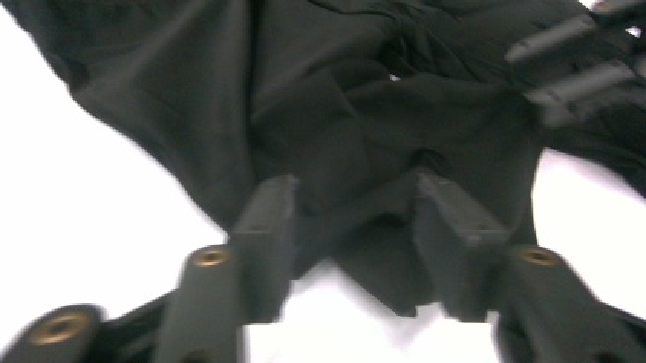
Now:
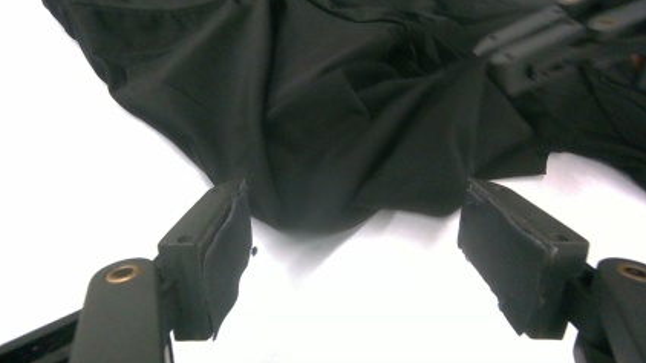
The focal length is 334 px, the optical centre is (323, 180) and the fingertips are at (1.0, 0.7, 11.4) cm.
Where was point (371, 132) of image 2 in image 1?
[360, 136]
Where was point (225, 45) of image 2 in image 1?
[200, 38]
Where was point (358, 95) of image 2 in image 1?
[347, 97]
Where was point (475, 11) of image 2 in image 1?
[465, 1]
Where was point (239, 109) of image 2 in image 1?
[219, 112]
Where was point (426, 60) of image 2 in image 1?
[417, 57]
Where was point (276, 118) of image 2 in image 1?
[261, 123]
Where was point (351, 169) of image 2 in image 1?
[341, 178]
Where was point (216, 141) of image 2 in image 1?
[193, 148]
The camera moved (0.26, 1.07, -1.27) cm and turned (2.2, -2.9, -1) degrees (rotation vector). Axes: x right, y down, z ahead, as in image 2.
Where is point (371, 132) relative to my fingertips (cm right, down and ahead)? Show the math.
Same point in image 1: (360, 136)
Lens distortion: small
Corrected for the turn = (360, 136) rotated by (-2.2, 2.9, 1) degrees = (378, 150)
Parallax in y = 150 - 132 = 18 px
Pixels from centre = 150 - 180 = -30 px
Depth = (focal length * move down - pixels from centre * move ahead) / parallax = (334 * 1.07 - (-30) * (-1.27)) / 18 = (357.38 - 38.1) / 18 = 319.28 / 18 = 17.7 cm
Right of the camera = (x - centre x) * depth / focal length = (371 - 323) * 17.7 / 334 = 2.5 cm
Down from the camera = (y - centre y) * depth / focal length = (132 - 180) * 17.7 / 334 = -2.5 cm
Offset = (right, down, depth) - fingertips = (2.5, -2.5, 17.7) - (1.0, 0.7, 11.4) = (1.5, -3.2, 6.3) cm
Between the fingers? no
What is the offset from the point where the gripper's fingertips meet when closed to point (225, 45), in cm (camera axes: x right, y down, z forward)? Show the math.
Same point in image 1: (200, 38)
Lens distortion: small
Corrected for the turn = (200, 38) rotated by (-2.2, 2.9, 1) degrees = (223, 53)
Parallax in y = 53 - 45 = 8 px, too small to triangulate
Estimated depth ~ 21.9 cm
Right of the camera ~ -6.4 cm
Down from the camera ~ -9.0 cm
Offset = (right, down, depth) - fingertips = (-6.4, -9.0, 21.9) - (1.0, 0.7, 11.4) = (-7.4, -9.7, 10.5) cm
Between the fingers? no
